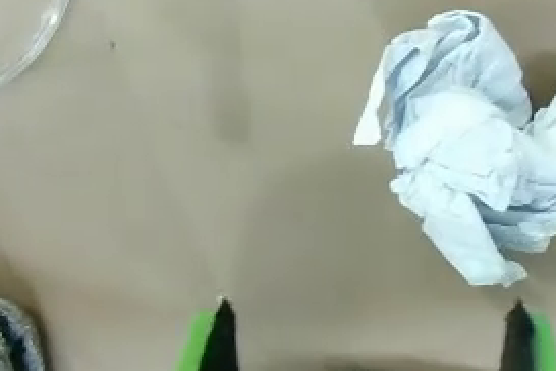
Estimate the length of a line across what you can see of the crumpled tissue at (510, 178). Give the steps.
Actual size ~ 5.2 cm
Endpoints: (509, 284), (512, 50)
Size in the image = sqrt((512 - 509)**2 + (284 - 50)**2) = 234 px
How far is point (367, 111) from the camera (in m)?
0.151
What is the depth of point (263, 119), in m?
0.166
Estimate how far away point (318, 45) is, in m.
0.160
